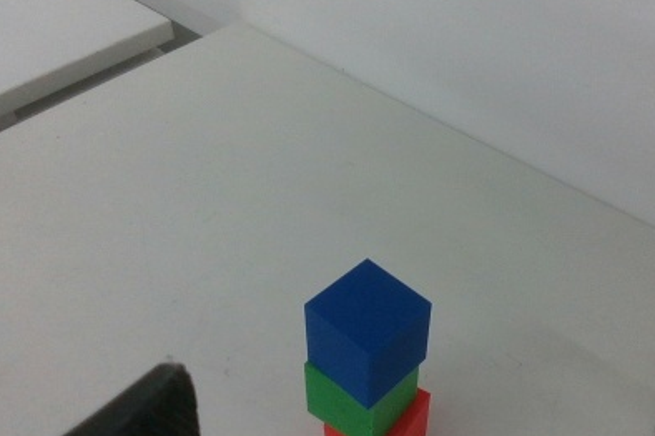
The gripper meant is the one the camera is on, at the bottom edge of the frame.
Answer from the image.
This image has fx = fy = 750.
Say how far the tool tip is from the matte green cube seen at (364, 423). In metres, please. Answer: 0.325
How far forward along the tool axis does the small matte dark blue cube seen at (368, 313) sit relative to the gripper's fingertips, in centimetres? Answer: 25.5
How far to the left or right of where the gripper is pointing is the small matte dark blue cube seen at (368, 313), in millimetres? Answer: 19 to the left
